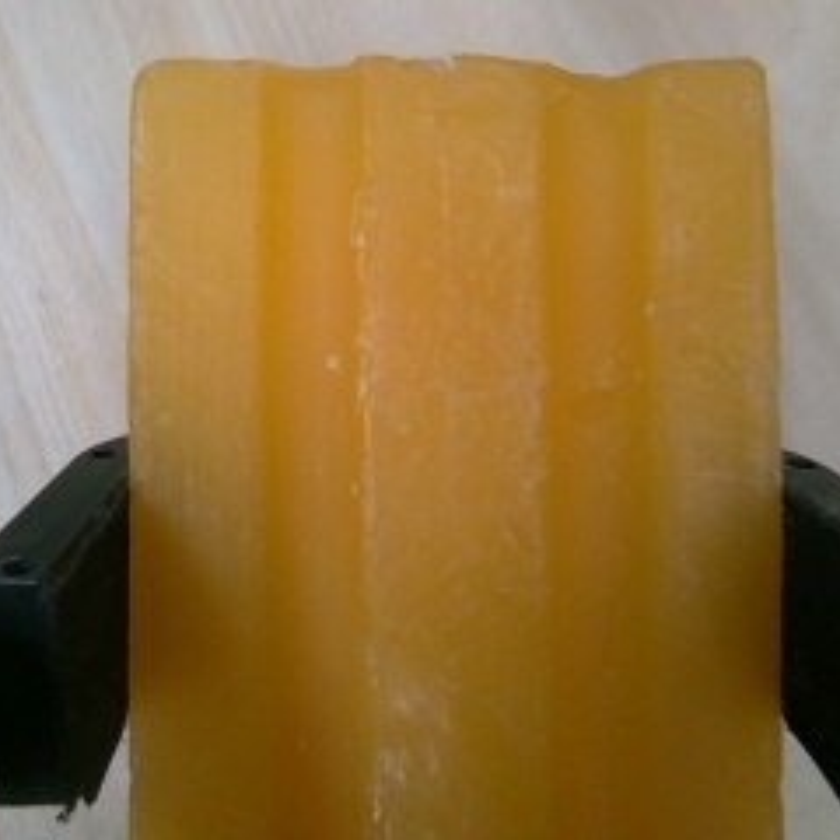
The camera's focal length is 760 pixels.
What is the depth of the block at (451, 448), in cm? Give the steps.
Physical size ≈ 6.8 cm
Endpoints: (131, 448), (778, 448)
Size in the image = 778 - 131 = 647 px
Depth = focal length * physical size / size in the image = 760 * 6.8 / 647 = 8.0 cm
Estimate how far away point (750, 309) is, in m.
0.079
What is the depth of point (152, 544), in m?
0.080
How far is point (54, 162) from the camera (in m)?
0.135
